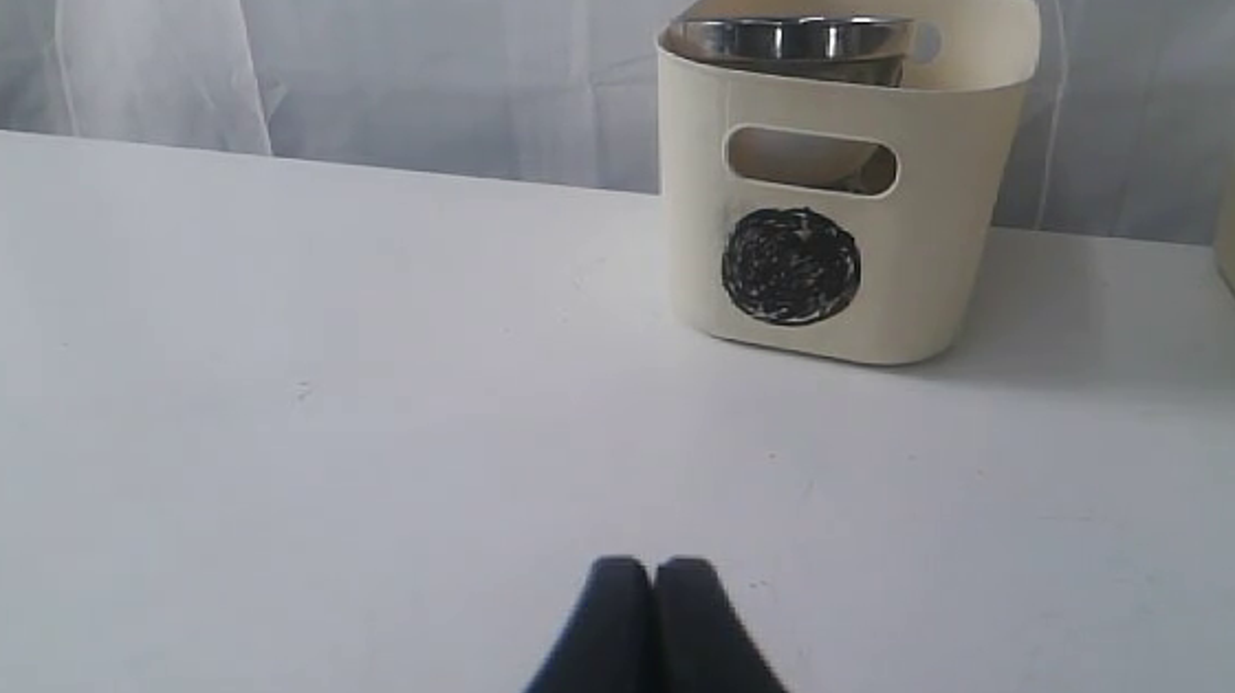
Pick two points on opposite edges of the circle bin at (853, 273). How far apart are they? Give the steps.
Actual size ~ 17.8 cm
Opposite edges: (662, 154), (1000, 178)
Size in the image = sqrt((1000 - 662)**2 + (178 - 154)**2) = 339 px
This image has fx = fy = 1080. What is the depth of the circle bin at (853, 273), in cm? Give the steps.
Distance = focal length * actual size / size in the image = 1080 * 17.8 / 339 = 56.7 cm
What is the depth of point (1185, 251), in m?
0.737
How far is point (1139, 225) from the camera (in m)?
0.803
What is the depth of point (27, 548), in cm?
43.6
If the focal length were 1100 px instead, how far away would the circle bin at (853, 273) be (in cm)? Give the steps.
Distance = focal length * actual size / size in the image = 1100 * 17.8 / 339 = 57.8 cm
